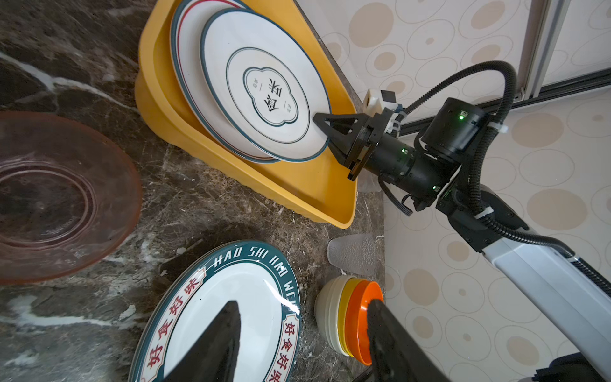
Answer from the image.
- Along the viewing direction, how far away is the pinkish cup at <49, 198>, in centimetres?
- 15.2 cm
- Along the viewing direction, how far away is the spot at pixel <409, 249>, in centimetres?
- 75.2 cm
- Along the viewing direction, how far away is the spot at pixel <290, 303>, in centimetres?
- 30.6 cm
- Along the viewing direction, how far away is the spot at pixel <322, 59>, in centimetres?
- 35.8 cm
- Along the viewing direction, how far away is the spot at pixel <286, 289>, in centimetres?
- 30.4 cm
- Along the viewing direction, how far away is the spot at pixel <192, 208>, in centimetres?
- 23.3 cm
